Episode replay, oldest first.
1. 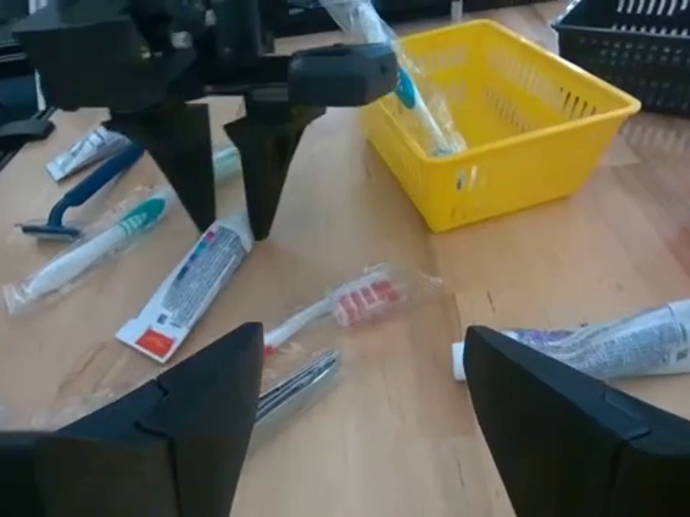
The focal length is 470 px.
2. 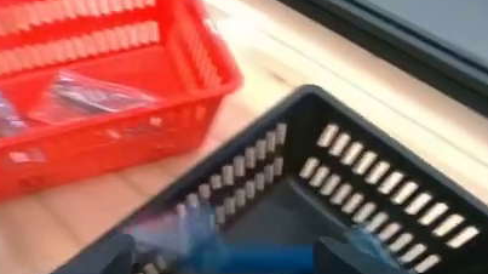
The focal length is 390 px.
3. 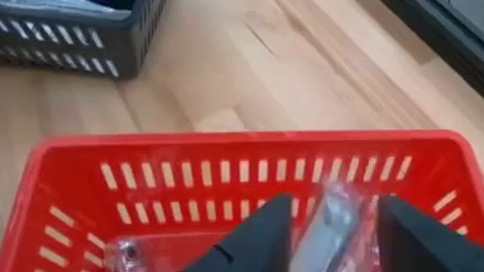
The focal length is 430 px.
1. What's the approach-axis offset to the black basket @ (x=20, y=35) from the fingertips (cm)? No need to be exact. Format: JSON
{"answer_cm": 10}
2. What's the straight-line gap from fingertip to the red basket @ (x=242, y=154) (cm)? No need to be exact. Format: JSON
{"answer_cm": 6}
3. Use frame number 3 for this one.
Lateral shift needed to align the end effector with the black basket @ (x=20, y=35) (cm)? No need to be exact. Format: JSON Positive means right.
{"right_cm": -14}
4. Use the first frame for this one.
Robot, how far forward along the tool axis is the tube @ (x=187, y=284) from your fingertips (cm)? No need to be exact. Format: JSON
{"answer_cm": 13}
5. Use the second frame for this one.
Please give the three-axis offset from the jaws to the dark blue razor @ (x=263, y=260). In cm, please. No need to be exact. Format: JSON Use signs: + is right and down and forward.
{"right_cm": 2, "down_cm": 4, "forward_cm": 6}
